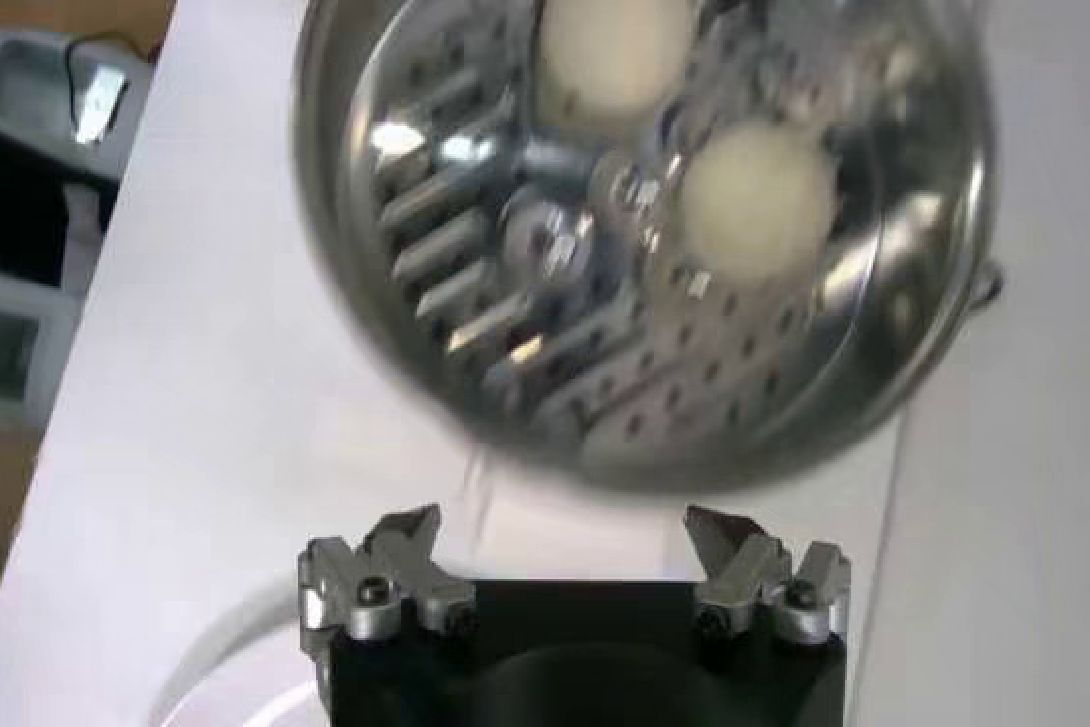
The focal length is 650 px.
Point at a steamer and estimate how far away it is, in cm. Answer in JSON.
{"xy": [490, 299], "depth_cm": 32.1}
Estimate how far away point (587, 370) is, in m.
0.324
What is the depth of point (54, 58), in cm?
95.5
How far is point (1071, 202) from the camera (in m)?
0.532
